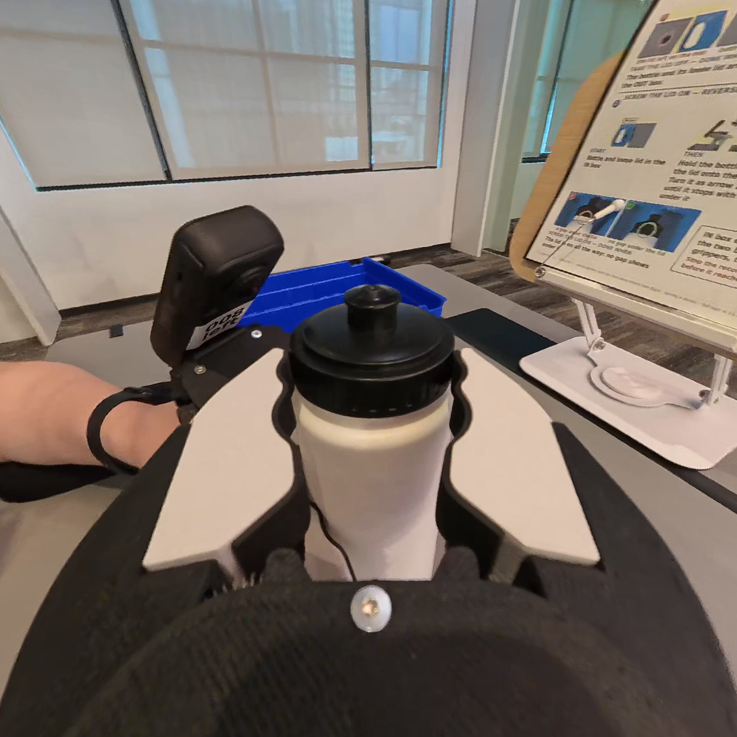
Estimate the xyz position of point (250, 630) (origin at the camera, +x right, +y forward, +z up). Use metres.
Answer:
(-0.016, 0.048, -0.037)

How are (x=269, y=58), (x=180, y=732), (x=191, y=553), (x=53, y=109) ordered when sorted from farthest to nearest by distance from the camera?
(x=269, y=58), (x=53, y=109), (x=191, y=553), (x=180, y=732)

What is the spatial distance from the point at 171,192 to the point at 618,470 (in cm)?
283.8

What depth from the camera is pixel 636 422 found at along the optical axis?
1.233 ft

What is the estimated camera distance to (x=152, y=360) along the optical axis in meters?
0.52

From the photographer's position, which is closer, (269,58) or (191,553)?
(191,553)

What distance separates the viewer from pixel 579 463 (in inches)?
3.07

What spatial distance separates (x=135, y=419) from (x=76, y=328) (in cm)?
263.3

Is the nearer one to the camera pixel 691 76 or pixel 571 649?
pixel 571 649

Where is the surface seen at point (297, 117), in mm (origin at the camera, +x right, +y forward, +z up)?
(-515, 2536, 1839)

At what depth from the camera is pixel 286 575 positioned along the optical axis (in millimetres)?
58

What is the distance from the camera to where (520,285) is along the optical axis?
2.73 metres

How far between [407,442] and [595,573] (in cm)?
7.1

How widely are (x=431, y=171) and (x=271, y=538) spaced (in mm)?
3644

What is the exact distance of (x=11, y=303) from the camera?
2057 millimetres

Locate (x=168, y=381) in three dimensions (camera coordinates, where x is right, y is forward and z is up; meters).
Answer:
(-0.255, 0.446, -0.017)

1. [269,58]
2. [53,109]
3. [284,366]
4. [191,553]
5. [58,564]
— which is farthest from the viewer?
[269,58]

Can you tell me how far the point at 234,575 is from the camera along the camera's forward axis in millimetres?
64

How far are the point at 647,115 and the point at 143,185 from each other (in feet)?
8.99

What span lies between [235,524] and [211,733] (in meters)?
0.03

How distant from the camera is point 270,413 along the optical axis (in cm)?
9.5

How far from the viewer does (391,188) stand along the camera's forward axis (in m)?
3.05
